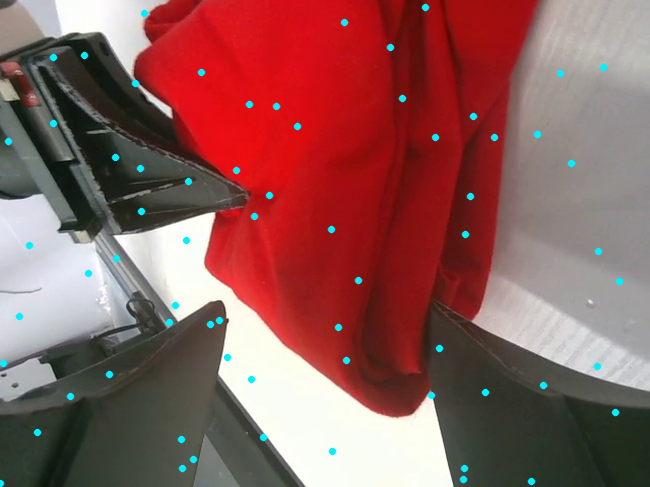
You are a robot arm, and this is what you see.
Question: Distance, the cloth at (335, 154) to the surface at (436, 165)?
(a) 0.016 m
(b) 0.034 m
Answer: b

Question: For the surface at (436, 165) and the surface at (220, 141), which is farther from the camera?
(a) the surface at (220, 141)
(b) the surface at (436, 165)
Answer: a

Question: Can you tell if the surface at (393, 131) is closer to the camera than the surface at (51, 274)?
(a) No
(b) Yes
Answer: b

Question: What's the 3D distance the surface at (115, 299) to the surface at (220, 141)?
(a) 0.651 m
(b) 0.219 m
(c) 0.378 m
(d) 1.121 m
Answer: a

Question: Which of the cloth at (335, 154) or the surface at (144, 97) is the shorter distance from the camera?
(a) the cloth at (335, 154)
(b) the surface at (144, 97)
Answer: a

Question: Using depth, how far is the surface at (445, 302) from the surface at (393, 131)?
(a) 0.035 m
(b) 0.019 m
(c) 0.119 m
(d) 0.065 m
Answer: d

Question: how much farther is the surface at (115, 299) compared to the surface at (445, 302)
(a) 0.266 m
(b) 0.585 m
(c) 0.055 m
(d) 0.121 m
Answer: b

